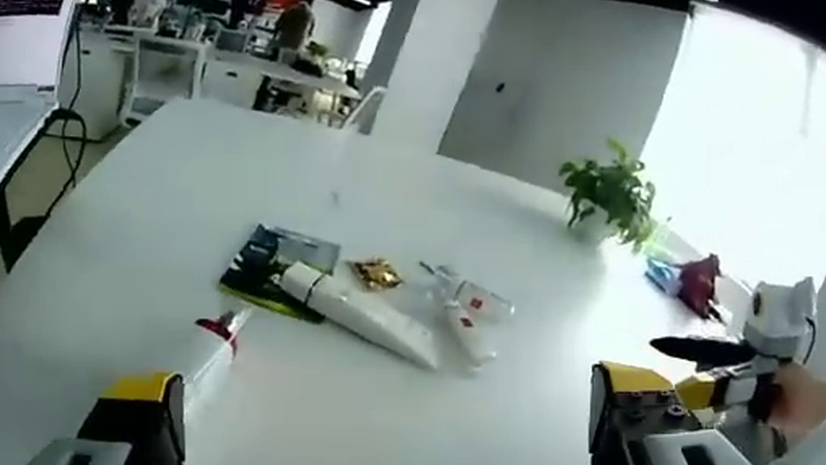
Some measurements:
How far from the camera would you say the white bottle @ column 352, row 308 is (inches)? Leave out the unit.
13.4
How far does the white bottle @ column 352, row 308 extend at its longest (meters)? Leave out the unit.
0.181
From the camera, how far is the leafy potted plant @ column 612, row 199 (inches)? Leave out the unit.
35.8
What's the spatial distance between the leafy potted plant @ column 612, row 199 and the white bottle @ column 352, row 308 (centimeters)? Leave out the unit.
95.5
